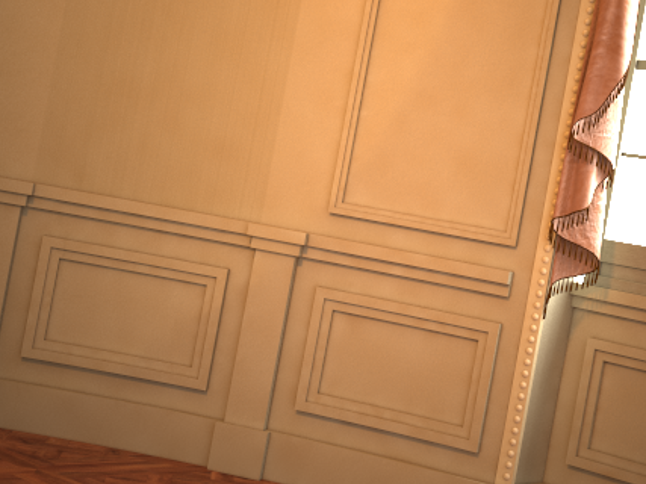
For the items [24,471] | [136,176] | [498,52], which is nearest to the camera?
[24,471]

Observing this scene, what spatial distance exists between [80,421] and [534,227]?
1.77 m

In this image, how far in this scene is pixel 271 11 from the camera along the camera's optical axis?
4.85 metres

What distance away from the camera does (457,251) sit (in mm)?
4632

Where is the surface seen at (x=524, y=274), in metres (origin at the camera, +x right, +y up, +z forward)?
(0.68, -0.11, 4.53)

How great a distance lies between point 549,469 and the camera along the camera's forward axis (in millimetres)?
4714

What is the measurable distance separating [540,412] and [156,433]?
4.51 feet

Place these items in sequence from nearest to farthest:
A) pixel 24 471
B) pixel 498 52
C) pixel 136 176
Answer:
pixel 24 471 → pixel 498 52 → pixel 136 176

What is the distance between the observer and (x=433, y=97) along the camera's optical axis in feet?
15.4

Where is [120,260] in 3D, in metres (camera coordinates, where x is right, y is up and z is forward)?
(-0.73, -0.07, 4.91)

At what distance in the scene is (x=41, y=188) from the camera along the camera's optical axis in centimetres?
489

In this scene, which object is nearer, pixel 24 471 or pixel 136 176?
pixel 24 471

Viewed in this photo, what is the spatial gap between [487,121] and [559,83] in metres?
0.28

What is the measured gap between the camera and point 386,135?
475 cm

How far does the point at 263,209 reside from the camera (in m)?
4.85

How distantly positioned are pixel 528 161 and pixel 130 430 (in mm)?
1722

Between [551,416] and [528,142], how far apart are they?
3.19 feet

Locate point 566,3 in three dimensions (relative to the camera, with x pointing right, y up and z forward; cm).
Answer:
(83, 81, 451)

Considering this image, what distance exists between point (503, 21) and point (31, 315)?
1.99 metres

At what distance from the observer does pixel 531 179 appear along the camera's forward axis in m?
4.53

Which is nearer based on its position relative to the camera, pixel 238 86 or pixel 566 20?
pixel 566 20

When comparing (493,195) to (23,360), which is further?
(23,360)

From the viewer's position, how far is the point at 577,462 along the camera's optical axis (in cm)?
461
